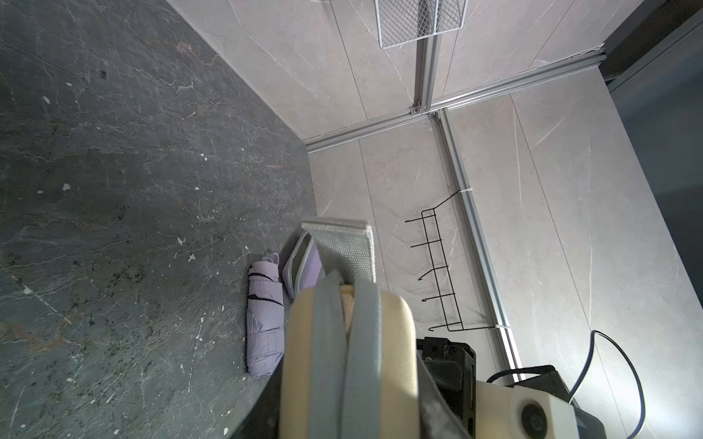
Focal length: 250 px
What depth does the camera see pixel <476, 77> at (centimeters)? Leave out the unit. 73.9
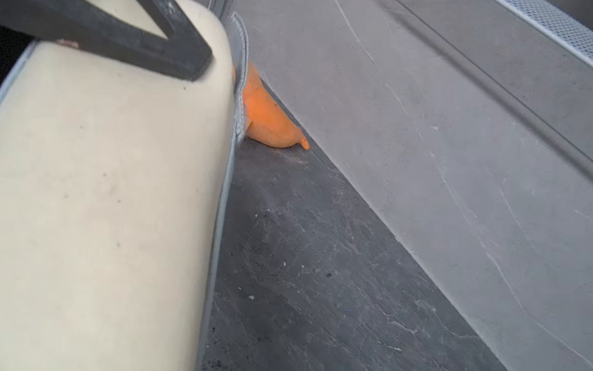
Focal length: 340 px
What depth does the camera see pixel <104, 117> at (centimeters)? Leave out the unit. 10.4
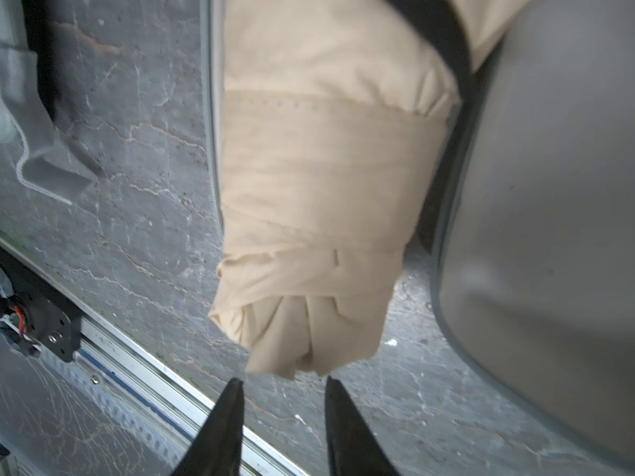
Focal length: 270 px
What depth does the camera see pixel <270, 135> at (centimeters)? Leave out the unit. 7.5
